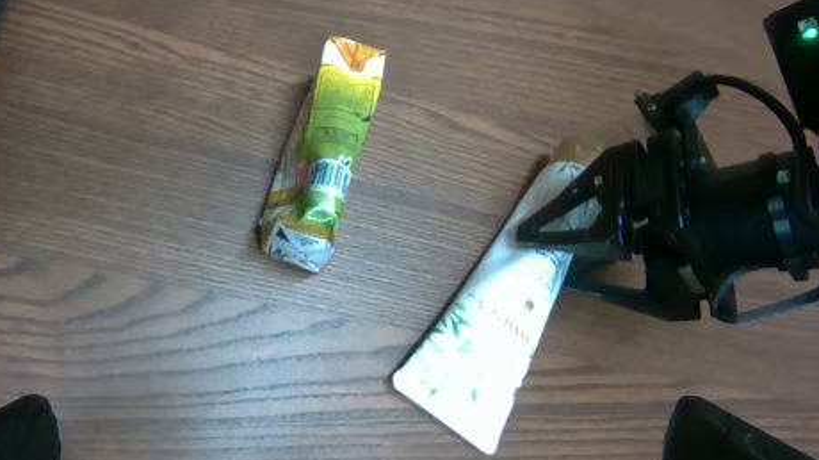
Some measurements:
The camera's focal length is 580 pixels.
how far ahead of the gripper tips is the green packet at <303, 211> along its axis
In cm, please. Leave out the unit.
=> 21.3
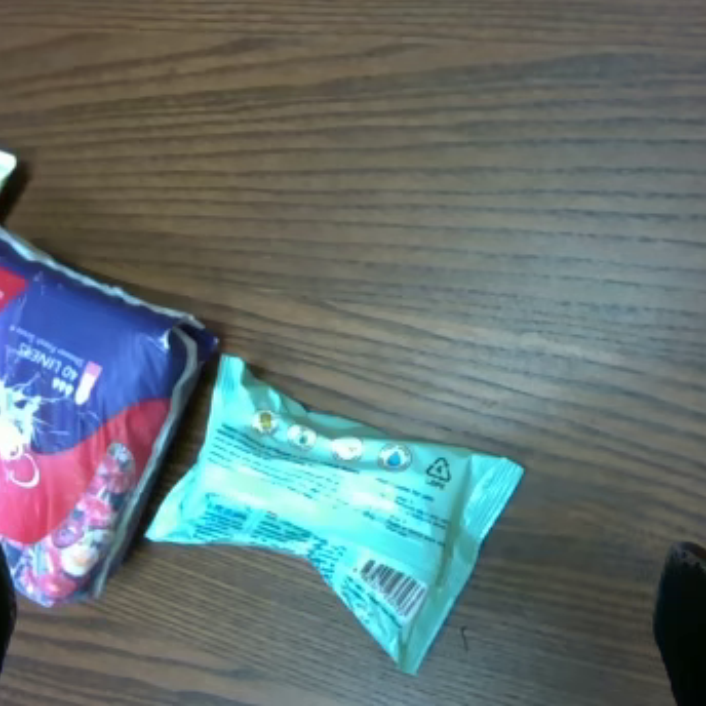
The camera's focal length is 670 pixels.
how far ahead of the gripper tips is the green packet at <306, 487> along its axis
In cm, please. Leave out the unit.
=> 13.6
